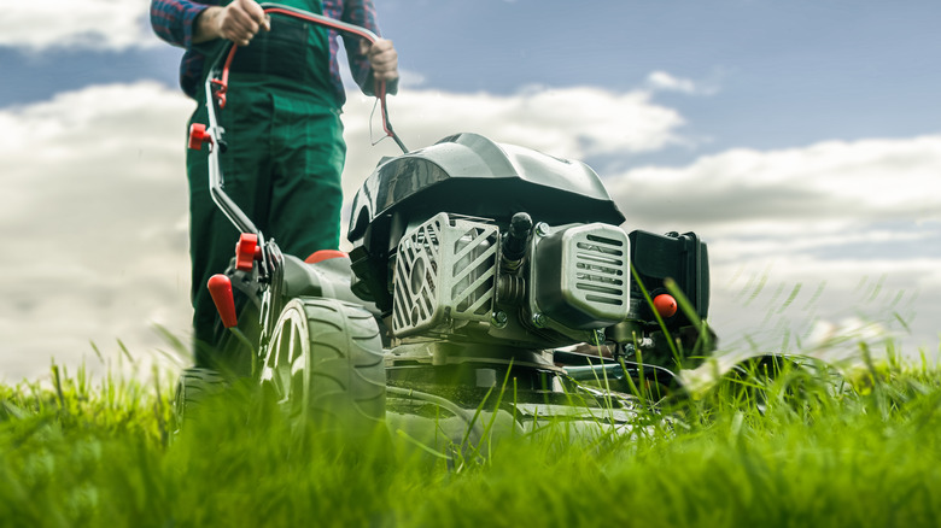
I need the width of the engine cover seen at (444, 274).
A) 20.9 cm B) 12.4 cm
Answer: B) 12.4 cm
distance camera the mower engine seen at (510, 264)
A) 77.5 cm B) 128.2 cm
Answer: B) 128.2 cm
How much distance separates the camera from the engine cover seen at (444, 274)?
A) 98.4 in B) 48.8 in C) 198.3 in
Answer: B) 48.8 in
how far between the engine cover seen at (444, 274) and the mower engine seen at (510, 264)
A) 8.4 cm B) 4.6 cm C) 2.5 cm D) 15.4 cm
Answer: A) 8.4 cm
